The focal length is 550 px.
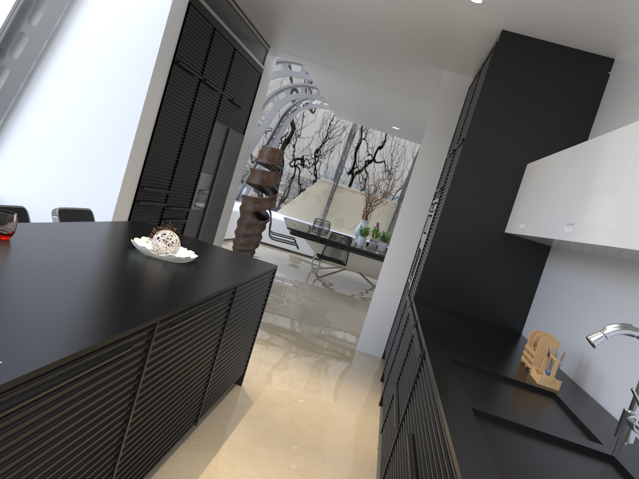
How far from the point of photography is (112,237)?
9.53 feet

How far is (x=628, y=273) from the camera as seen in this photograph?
2.64 meters

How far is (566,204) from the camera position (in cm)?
276

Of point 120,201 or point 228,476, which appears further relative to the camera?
point 120,201

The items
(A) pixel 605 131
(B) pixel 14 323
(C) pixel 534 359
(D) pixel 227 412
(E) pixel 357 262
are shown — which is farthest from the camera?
(E) pixel 357 262

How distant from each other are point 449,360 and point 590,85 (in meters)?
2.55

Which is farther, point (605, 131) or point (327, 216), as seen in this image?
point (327, 216)

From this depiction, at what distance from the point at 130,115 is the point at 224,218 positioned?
2807mm

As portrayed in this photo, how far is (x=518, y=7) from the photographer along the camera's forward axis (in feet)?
11.6

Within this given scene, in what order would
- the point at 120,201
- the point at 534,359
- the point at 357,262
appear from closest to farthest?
the point at 534,359 < the point at 120,201 < the point at 357,262

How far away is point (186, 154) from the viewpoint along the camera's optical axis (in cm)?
528

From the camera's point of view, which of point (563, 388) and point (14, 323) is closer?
point (14, 323)

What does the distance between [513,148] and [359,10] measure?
1685mm

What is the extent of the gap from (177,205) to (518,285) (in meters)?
3.23

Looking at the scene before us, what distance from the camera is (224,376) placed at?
3.16m

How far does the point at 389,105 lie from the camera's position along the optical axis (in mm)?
7881

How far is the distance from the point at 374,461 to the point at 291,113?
9.39m

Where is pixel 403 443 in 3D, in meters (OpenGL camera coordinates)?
(0.37, -0.89, -2.42)

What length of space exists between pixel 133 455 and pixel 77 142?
10.0 ft

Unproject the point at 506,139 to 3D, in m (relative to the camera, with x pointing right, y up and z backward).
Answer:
(1.34, 0.72, -3.98)

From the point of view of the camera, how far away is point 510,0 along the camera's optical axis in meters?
3.48

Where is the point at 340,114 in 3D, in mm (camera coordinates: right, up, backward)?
(381, 2283, -10097)

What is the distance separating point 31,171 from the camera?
14.4ft
